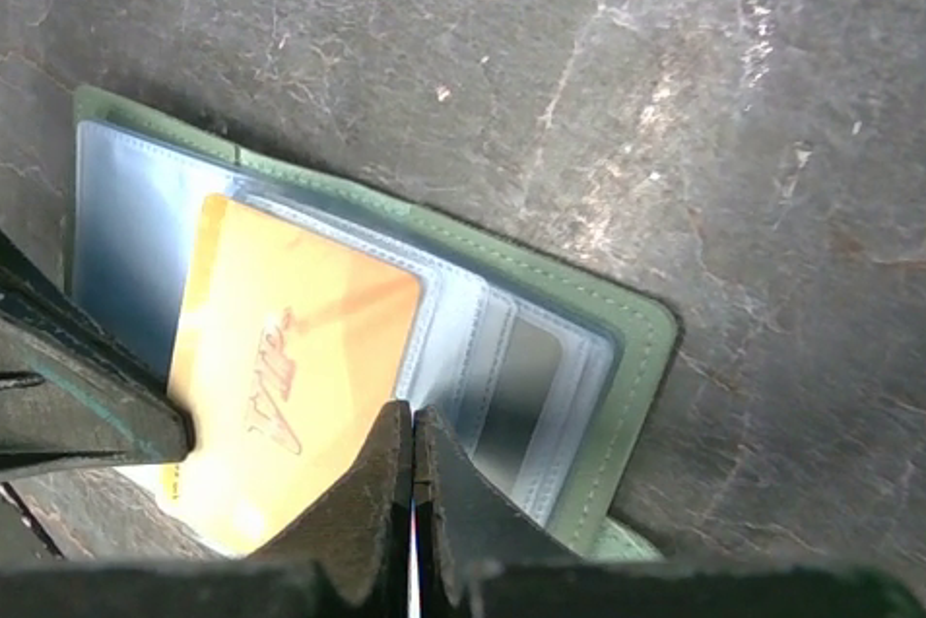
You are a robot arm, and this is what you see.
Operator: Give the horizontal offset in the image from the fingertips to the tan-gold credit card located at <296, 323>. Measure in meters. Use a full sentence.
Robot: The off-center distance of the tan-gold credit card located at <296, 323> from the gripper centerline is 0.025 meters to the left.
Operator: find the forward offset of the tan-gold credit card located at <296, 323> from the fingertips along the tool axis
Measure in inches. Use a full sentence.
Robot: Along where the gripper points, the separation between its tips and the tan-gold credit card located at <296, 323> is 0.9 inches.
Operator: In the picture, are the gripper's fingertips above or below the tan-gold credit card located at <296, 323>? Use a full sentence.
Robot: The gripper's fingertips appear below the tan-gold credit card located at <296, 323> in the picture.
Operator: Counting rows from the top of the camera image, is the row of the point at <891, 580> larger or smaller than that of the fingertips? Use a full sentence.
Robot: The row number is larger for the point at <891, 580>.
